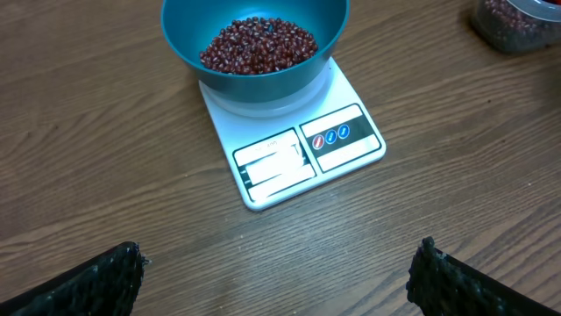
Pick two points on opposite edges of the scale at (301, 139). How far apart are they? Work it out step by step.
Actual size: about 15.1 cm
Edges: (224, 148), (357, 93)
Apparent size = sqrt((357 - 224)^2 + (148 - 93)^2) = 144 px
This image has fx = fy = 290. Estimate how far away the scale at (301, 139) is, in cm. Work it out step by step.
Depth = focal length * actual size / apparent size = 290 * 15.1 / 144 = 30.4 cm
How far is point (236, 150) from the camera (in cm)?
28.5
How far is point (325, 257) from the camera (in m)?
0.259
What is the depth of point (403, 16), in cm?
38.3
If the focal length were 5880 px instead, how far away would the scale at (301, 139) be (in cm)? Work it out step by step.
Depth = focal length * actual size / apparent size = 5880 * 15.1 / 144 = 616.6 cm
